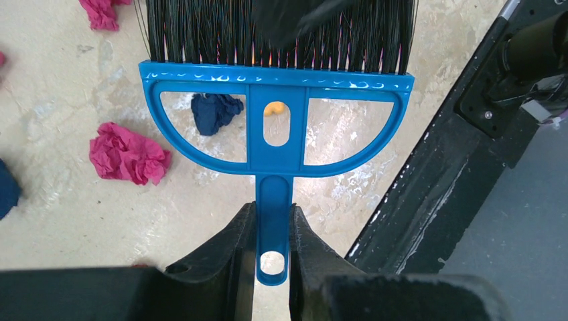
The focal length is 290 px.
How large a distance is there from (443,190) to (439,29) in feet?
0.63

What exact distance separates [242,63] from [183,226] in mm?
237

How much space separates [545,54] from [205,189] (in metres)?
0.38

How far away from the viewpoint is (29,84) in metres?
0.27

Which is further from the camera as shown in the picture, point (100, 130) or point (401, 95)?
point (100, 130)

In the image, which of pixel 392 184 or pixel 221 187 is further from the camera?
pixel 392 184

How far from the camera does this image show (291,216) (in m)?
0.12

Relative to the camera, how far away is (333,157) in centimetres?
32.4

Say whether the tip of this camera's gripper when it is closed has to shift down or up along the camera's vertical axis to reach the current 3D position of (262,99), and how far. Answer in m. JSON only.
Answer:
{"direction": "up", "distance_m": 0.049}

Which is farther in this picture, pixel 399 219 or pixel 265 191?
pixel 399 219

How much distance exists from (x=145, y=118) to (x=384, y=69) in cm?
25.3

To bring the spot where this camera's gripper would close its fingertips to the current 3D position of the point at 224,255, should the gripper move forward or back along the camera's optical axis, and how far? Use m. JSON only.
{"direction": "back", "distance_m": 0.066}

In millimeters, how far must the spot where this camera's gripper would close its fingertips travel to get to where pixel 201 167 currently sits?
174

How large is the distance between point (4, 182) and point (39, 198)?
0.03m

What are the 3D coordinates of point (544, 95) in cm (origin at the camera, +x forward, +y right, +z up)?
(33.6, 30.3, 7.9)

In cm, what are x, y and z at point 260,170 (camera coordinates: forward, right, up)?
(13.0, -1.2, -0.3)

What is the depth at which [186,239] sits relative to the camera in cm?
30.2

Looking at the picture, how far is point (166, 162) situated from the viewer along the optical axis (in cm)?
28.0

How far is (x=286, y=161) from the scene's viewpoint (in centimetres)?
12.9

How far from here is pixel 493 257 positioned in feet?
1.18

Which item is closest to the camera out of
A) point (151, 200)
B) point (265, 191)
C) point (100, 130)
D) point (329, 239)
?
point (265, 191)

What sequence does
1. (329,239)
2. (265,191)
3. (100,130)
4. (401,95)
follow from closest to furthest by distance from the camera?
(401,95)
(265,191)
(100,130)
(329,239)

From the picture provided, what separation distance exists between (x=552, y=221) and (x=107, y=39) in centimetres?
56.5

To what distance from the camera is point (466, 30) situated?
1.130 feet

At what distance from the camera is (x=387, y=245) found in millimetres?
339

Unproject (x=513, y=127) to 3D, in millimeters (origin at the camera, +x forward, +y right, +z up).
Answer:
(353, 279, 44)

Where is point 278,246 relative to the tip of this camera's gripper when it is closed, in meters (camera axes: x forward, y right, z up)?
(0.008, 0.002, -0.021)
